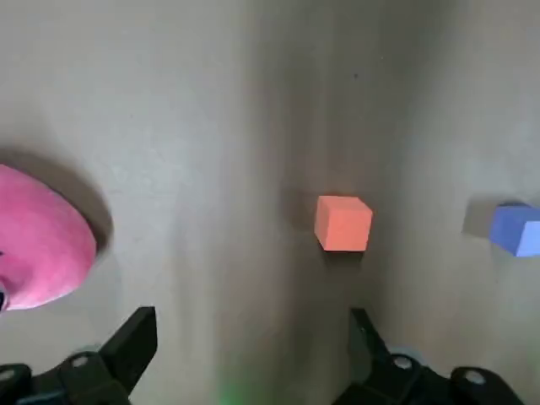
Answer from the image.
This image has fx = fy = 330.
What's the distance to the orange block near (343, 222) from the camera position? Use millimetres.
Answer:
439
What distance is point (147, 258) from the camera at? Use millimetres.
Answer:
496
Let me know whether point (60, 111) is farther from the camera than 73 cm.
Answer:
no
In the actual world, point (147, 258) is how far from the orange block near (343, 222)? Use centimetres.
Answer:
29.7
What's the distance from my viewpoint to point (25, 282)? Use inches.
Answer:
13.8
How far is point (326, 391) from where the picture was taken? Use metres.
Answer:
0.639
